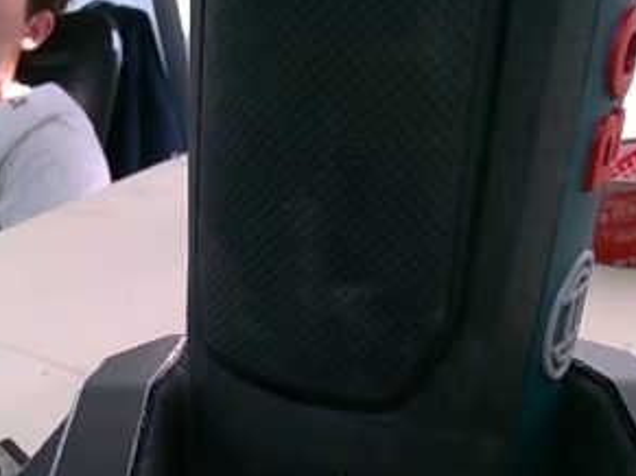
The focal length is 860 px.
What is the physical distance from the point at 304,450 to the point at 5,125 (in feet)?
3.225

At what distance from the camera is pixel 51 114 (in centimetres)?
99.1

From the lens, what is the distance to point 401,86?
0.063 m

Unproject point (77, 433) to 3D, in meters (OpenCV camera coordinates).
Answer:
(-0.020, 0.017, 0.070)

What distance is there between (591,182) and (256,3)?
0.029 m

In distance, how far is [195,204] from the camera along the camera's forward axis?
0.076 m

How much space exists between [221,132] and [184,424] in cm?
2.9

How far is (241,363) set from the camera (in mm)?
72

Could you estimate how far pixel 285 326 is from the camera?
0.227ft

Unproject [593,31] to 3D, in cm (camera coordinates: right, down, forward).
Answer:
(1.9, -1.4, 6.3)

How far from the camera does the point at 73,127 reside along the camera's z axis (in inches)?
39.16

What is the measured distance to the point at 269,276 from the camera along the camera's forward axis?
69mm

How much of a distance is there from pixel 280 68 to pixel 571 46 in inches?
0.82

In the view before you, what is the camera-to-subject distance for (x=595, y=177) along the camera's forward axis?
68 millimetres

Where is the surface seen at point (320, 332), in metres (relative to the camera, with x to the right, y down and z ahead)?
(0.000, 0.008, 0.068)

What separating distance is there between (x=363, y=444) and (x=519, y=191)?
2.4 centimetres

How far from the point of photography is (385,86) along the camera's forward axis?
63 mm
